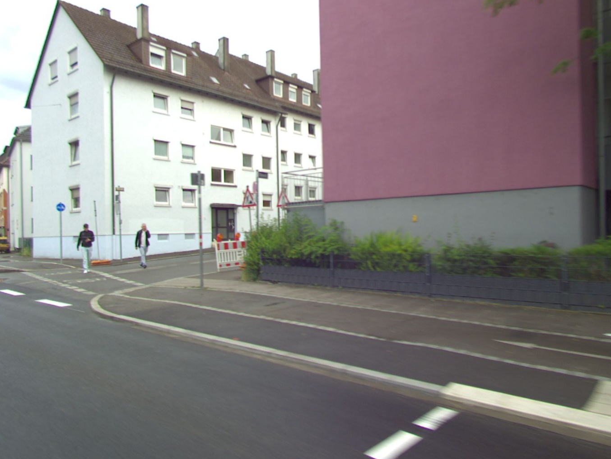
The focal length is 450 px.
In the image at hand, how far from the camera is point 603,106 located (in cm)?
959

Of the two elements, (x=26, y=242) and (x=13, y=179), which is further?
(x=13, y=179)

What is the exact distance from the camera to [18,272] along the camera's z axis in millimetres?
19156

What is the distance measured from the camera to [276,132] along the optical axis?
33.4m

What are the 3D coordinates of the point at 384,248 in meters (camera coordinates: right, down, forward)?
(1.79, 0.42, 10.33)

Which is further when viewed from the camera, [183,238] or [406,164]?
[183,238]

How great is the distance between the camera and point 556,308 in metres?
7.89

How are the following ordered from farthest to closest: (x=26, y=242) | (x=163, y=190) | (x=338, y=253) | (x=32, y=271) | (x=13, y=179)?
(x=13, y=179), (x=26, y=242), (x=163, y=190), (x=32, y=271), (x=338, y=253)

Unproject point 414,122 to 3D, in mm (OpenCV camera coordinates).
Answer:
(2559, -2446, 10644)

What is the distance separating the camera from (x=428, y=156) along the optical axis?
10.4 metres

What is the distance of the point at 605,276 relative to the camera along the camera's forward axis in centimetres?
791

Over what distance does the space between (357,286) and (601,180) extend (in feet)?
18.6

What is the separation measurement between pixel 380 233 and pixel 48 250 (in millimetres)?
24626

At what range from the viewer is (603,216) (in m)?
9.62

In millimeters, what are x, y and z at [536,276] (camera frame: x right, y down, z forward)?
(4140, 816, 8187)

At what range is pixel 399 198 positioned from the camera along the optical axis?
1095 cm

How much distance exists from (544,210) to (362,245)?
3.82 metres

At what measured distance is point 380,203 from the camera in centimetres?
1129

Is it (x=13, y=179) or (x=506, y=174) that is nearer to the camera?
(x=506, y=174)

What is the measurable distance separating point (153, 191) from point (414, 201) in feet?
60.9

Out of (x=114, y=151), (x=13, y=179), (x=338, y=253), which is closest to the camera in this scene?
(x=338, y=253)

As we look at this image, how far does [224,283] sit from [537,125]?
826 centimetres

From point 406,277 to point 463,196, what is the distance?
214 centimetres
